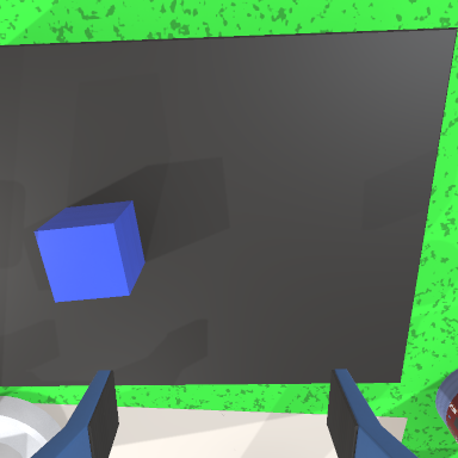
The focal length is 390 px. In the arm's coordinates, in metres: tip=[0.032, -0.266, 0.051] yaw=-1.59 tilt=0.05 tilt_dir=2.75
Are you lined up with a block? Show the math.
Block: at (92, 251)
Spot straight below the gripper: (224, 288)
Error right in the picture ≈ -0.051 m
Error up in the picture ≈ 0.033 m
Picture right, in the arm's axes = (cos(yaw), sin(yaw)) = (cos(-1.59), sin(-1.59)) = (-0.019, -1.000)
Picture up, in the arm's axes = (-sin(yaw), cos(yaw)) = (1.000, -0.019)
Move = error right × picture right + error up × picture up = -0.051 × (-0.019, -1.000) + 0.033 × (1.000, -0.019) = (0.034, 0.050) m
Goal = tip + move = (0.032, -0.266) + (0.034, 0.050) = (0.066, -0.216) m
Length of the move = √(0.034² + 0.050²) = 0.060 m
Lined up (within 0.02 m)? 0.060 ≥ 0.02, so no
